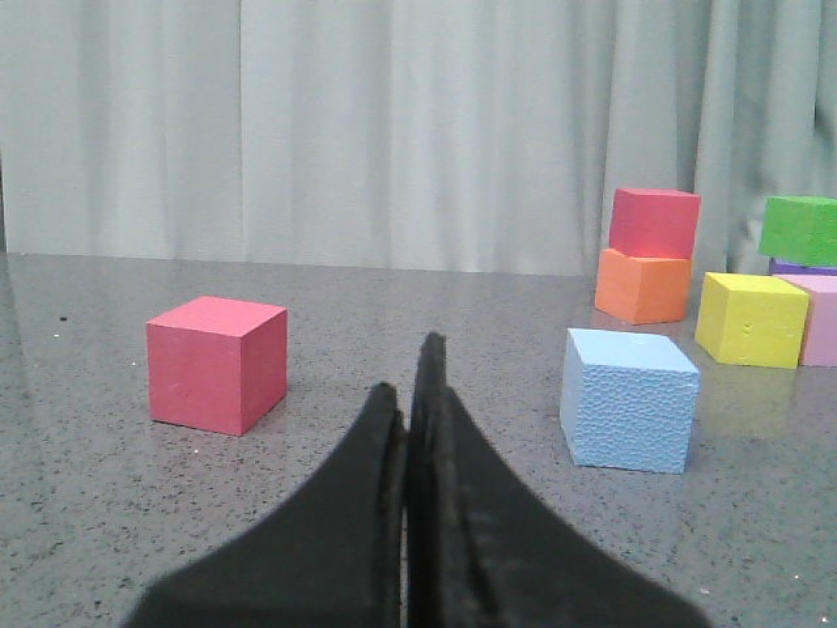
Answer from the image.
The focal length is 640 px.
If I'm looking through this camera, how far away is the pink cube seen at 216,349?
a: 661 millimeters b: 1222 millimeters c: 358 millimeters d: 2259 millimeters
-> c
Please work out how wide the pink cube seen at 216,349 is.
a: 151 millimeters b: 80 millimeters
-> b
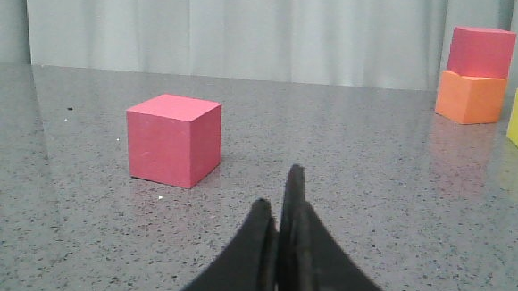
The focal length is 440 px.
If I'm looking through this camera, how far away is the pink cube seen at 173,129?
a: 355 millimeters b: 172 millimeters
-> a
